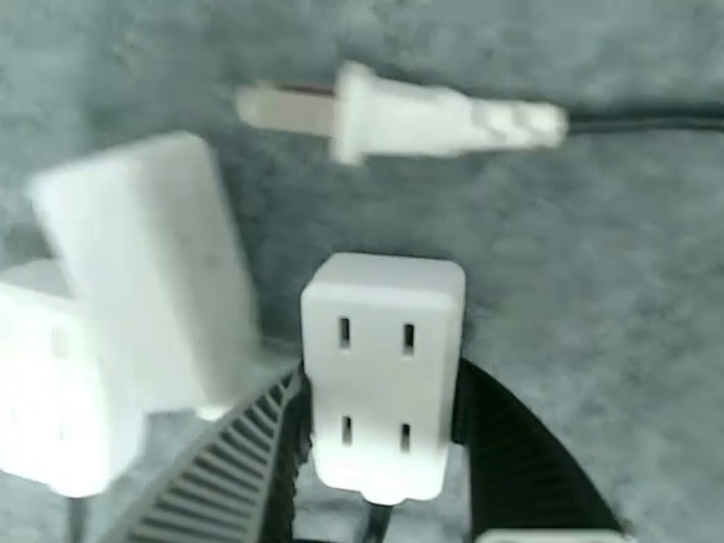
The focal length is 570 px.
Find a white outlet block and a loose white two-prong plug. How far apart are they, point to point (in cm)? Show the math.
White outlet block: pixel (383, 313), depth ≈ 11.3 cm
Loose white two-prong plug: pixel (406, 115), depth ≈ 10.9 cm
Difference across the image ≈ 3.8 cm
Depth difference = 11.3 − 10.9 = 0.4 cm
Straight-line distance = √(difference across the image² + depth difference²) = √(3.8² + 0.4²) = 3.8 cm
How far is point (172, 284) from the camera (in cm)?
11.7
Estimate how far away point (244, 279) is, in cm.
14.0
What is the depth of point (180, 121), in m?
0.13
